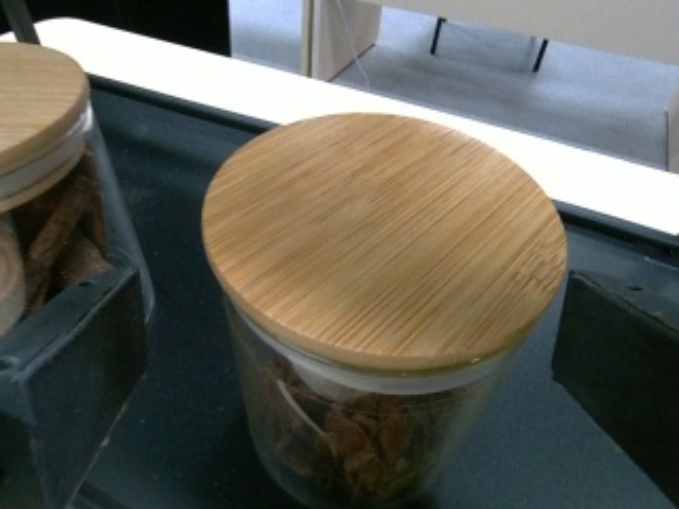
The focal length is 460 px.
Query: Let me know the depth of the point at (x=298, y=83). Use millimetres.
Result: roughly 337 mm
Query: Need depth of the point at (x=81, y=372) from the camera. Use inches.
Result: roughly 2.4 in
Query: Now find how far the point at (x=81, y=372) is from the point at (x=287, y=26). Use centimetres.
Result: roughly 233.7 cm
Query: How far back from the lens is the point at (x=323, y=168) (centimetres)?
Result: roughly 9.6 cm
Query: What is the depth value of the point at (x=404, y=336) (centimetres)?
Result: roughly 7.0 cm
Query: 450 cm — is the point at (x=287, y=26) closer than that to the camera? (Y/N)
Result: Y
